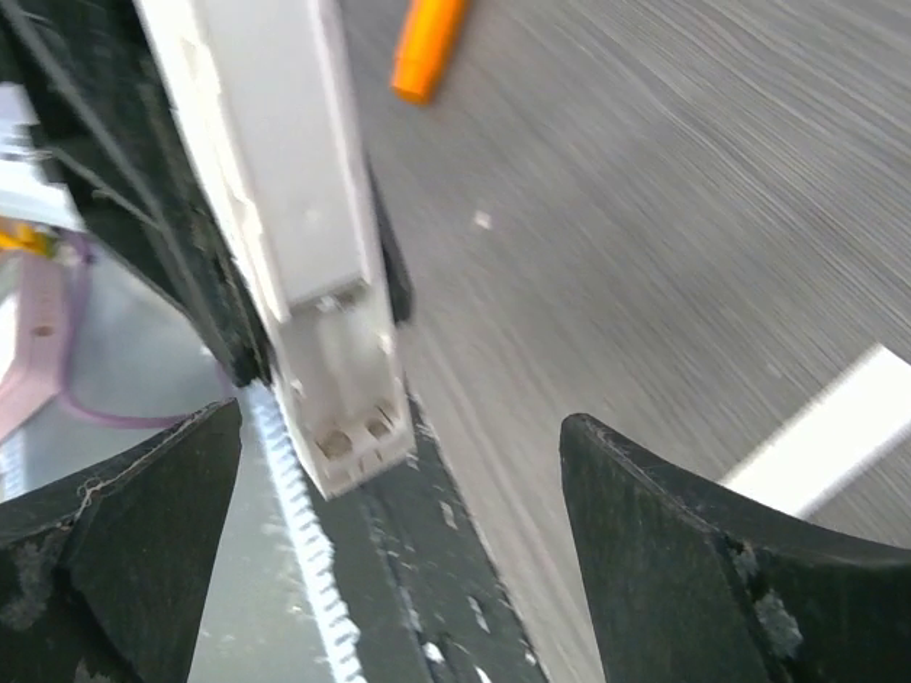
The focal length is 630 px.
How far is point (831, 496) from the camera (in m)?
0.264
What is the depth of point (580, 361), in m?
0.347
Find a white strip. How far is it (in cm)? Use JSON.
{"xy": [882, 399], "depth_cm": 26.2}
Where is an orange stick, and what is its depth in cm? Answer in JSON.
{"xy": [434, 35], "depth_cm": 45.9}
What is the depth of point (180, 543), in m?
0.112
